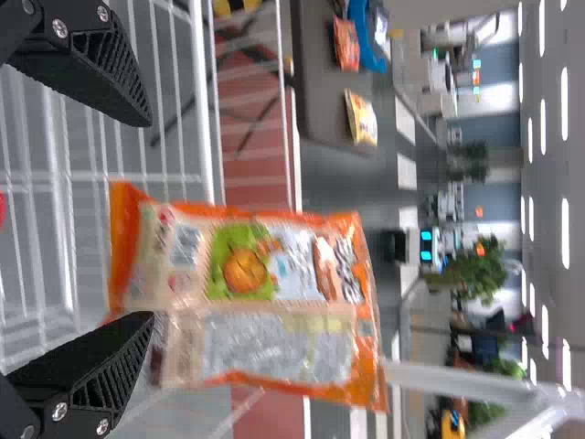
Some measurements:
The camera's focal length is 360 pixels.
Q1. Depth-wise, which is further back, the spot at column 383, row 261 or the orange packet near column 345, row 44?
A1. spot at column 383, row 261

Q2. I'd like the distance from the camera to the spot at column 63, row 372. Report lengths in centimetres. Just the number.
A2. 10.6

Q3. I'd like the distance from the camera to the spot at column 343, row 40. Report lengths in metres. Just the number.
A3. 1.217

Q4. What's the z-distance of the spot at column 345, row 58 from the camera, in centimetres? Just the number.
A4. 123.4

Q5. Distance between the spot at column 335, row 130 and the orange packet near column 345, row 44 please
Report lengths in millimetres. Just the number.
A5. 301

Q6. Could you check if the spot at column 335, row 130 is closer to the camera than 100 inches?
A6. yes

